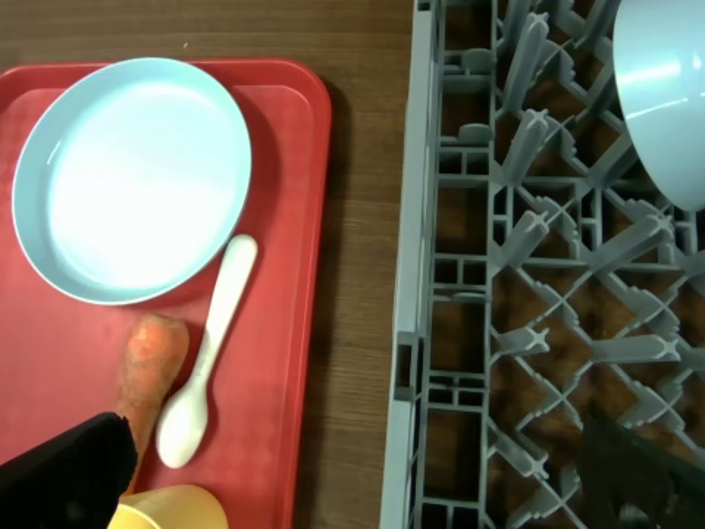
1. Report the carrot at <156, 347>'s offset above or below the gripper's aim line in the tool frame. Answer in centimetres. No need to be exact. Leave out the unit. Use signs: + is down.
9
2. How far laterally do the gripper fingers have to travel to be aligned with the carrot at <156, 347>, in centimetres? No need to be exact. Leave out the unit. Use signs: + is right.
-12
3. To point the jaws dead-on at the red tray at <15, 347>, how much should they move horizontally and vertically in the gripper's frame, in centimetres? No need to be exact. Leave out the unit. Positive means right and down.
[-25, 13]
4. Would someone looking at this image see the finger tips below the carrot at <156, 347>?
yes
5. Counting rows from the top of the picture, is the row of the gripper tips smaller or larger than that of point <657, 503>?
smaller
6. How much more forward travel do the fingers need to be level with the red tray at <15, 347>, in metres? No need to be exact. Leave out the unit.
0.21
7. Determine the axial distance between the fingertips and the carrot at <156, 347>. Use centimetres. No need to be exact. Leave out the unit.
17
